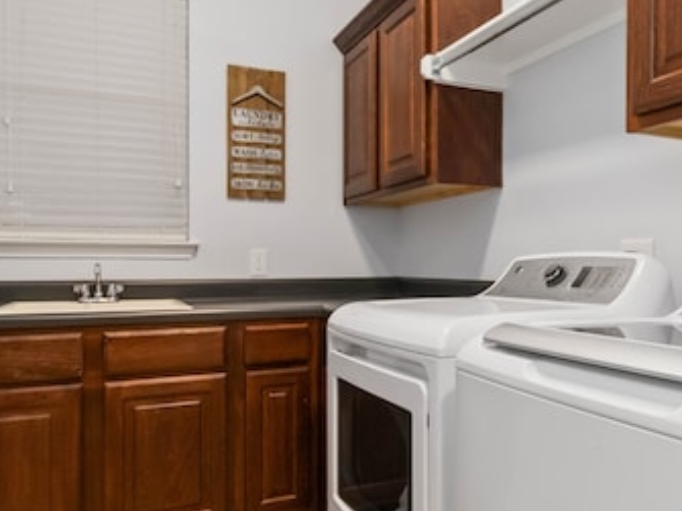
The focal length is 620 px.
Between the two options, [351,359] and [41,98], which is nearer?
[351,359]

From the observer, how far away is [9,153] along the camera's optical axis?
102 inches

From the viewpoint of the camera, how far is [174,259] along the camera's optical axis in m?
2.79

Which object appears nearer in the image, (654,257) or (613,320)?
(613,320)

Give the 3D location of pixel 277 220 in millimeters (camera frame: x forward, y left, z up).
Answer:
(2954, 285, 158)

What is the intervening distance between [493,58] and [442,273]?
37.5 inches

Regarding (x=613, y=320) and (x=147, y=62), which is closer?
(x=613, y=320)

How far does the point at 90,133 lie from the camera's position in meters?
2.70

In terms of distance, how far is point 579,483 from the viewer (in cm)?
80

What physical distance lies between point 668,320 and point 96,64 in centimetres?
245

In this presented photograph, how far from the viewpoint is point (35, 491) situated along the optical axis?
205 cm

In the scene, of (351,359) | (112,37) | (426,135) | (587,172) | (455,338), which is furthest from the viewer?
(112,37)

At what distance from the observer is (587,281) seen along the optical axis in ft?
5.10

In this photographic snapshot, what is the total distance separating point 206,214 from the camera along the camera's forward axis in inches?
112

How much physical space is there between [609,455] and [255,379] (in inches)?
67.1

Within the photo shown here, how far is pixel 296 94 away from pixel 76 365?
1575 mm

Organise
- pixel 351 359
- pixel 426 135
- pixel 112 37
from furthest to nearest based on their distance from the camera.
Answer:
pixel 112 37 > pixel 426 135 > pixel 351 359

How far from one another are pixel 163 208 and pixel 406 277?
1152 millimetres

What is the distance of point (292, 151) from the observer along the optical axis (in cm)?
298

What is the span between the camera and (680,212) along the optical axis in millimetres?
1567

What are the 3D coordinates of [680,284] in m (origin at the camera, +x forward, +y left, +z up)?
(1.56, -0.90, -0.08)

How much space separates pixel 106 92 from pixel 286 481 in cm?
176

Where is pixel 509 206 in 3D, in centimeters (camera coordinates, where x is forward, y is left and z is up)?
(226, -63, 18)
